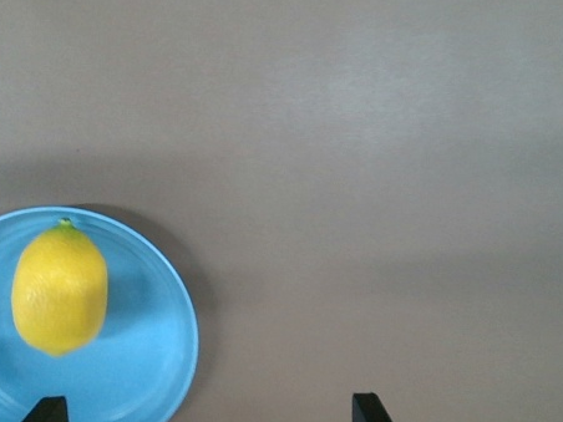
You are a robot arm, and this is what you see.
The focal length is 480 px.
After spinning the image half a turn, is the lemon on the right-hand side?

yes

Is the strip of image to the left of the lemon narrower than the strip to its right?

yes

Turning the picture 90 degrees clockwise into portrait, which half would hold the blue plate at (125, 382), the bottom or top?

top

